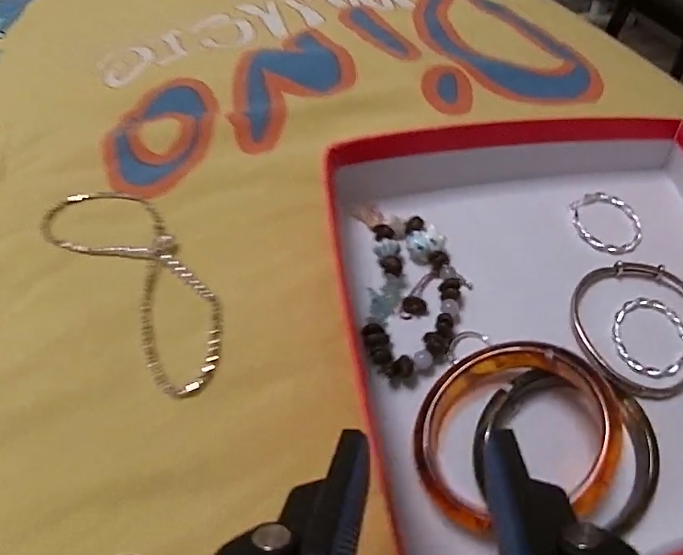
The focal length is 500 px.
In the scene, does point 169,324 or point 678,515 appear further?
point 169,324

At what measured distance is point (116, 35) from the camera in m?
0.44

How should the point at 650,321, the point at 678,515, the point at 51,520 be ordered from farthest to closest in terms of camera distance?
the point at 650,321
the point at 51,520
the point at 678,515

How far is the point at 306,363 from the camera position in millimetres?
201

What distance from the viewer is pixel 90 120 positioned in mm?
326

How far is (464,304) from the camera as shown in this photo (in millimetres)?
212

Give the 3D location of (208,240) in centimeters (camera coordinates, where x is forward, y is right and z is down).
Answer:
(24.5, -6.8, -1.9)

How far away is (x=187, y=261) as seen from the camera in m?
0.24

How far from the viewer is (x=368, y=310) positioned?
0.21m

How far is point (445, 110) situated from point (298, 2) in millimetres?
235

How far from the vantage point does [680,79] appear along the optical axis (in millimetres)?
1193

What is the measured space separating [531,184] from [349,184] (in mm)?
98

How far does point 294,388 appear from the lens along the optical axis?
194 mm

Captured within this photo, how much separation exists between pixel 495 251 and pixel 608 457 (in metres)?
0.11

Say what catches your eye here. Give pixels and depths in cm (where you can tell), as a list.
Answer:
- beaded bracelet [410,296]
- amber bangle [437,413]
- dark bangle [648,457]
- red box [347,158]: 23.1 cm
- gold chain [177,302]

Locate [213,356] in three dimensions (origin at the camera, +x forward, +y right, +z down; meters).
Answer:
(0.205, -0.055, 0.033)

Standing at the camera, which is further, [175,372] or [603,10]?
[603,10]

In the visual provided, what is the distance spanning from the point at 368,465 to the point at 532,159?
0.19 metres
